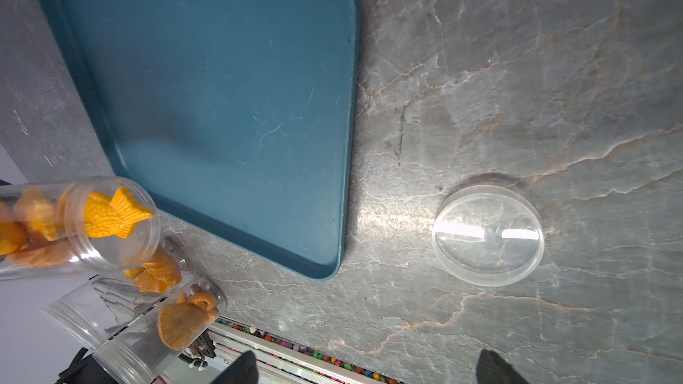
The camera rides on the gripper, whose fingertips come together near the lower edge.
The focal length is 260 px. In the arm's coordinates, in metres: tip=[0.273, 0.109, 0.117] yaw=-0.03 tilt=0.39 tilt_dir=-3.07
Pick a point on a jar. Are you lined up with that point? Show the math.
Jar: pixel (86, 224)
Going straight down, the gripper lands at: (426, 224)
Offset right in the picture: about -0.225 m
Offset up in the picture: about -0.002 m
Picture right, in the arm's axes = (cos(yaw), sin(yaw)) = (cos(-0.03), sin(-0.03)) = (1.000, -0.030)
Picture up, in the arm's axes = (-sin(yaw), cos(yaw)) = (0.030, 1.000)
Move = offset right * picture right + offset up * picture up = -0.225 * (1.000, -0.030) + (-0.002) * (0.030, 1.000) = (-0.225, 0.005) m
Target = tip + move = (0.273, 0.109) + (-0.225, 0.005) = (0.048, 0.114) m
Length of the move = sqrt((-0.225)^2 + 0.005^2) = 0.225 m
Lined up (within 0.02 m)? 0.225 >= 0.02, so no
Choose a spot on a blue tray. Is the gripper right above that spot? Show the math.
Blue tray: pixel (216, 86)
Going straight down, the gripper lands at: (426, 224)
Offset right in the picture: about -0.174 m
Offset up in the picture: about 0.080 m
Picture right, in the arm's axes = (cos(yaw), sin(yaw)) = (cos(-0.03), sin(-0.03)) = (1.000, -0.030)
Picture up, in the arm's axes = (-sin(yaw), cos(yaw)) = (0.030, 1.000)
Move = offset right * picture right + offset up * picture up = -0.174 * (1.000, -0.030) + 0.080 * (0.030, 1.000) = (-0.172, 0.085) m
Target = tip + move = (0.273, 0.109) + (-0.172, 0.085) = (0.101, 0.194) m
Length of the move = sqrt((-0.172)^2 + 0.085^2) = 0.192 m
Lined up (within 0.02 m)? 0.192 >= 0.02, so no
